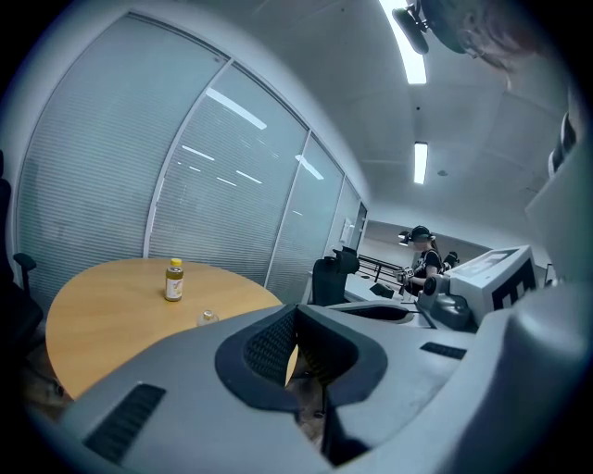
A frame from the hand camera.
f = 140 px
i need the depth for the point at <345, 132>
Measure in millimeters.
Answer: Its depth is about 2013 mm.
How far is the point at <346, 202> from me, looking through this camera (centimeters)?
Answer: Roughly 251.6 cm.
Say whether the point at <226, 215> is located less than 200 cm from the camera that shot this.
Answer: Yes.
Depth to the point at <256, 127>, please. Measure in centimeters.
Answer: 98.2 cm.
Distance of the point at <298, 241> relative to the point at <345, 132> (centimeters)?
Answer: My estimate is 204.8 cm.
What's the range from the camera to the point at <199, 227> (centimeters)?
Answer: The point at <199, 227> sits about 89.0 cm away.
